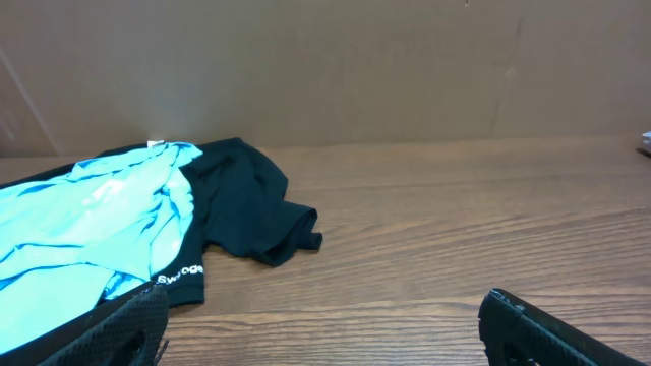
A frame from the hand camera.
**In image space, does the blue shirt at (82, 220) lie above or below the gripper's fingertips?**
Above.

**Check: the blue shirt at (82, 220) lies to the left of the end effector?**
Yes.

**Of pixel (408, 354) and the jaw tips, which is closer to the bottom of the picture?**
Pixel (408, 354).

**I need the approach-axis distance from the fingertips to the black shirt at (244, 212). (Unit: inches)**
10.6 in.

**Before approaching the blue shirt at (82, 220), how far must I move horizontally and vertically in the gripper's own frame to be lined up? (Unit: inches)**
Left: 10.8 in and down: 5.0 in.

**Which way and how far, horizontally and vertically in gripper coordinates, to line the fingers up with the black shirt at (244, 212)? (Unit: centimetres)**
Left: 9.8 cm and down: 13.3 cm.

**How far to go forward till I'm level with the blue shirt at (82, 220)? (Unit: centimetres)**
24.1 cm.

